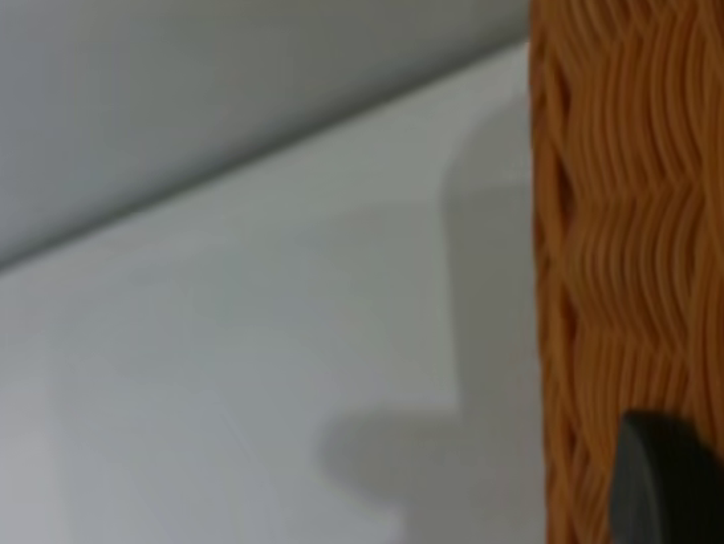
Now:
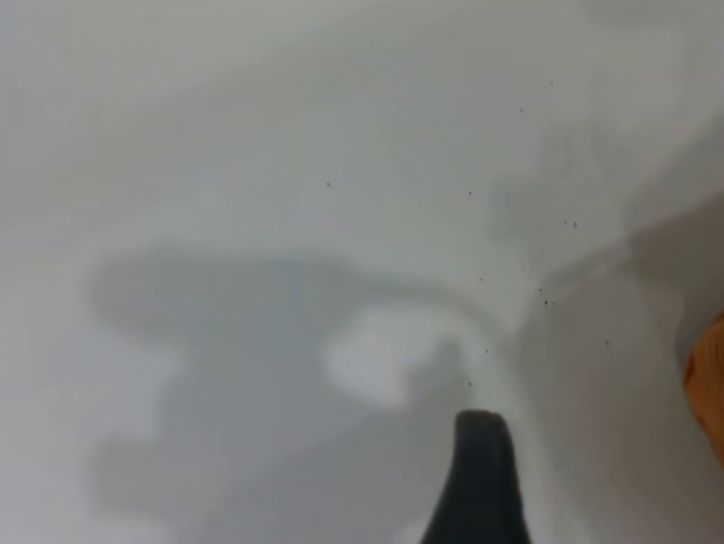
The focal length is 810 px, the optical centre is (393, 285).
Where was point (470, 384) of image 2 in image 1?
out of view
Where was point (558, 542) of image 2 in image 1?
out of view
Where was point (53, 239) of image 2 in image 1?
[181, 477]
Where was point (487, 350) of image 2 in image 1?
out of view
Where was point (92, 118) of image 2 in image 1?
[236, 372]
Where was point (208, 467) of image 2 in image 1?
out of view
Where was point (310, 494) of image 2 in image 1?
out of view
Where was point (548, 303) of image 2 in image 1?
out of view
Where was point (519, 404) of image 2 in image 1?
out of view
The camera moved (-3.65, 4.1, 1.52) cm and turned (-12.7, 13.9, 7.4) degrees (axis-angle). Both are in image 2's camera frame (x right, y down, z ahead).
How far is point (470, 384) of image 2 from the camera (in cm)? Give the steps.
Same point in image 1: out of view, so can't triangulate
Estimated depth: about 33.2 cm
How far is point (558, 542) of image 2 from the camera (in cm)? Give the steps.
Same point in image 1: out of view, so can't triangulate
Estimated depth: about 33.2 cm
